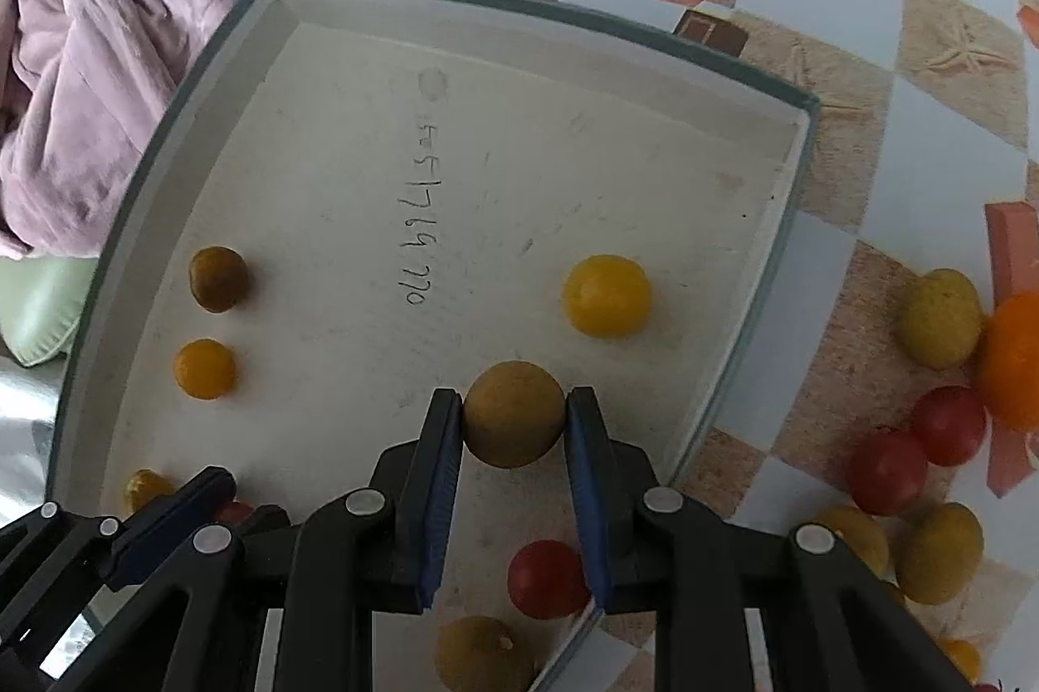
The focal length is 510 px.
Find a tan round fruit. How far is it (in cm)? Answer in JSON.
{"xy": [513, 414], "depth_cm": 11.0}
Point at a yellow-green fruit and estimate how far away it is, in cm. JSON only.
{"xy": [940, 319], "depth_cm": 9.4}
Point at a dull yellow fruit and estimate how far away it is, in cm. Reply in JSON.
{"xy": [486, 670], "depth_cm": 10.2}
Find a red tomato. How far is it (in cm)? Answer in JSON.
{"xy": [548, 578], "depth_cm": 11.0}
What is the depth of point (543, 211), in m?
0.145
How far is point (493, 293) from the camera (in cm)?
14.3
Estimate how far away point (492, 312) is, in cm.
14.2
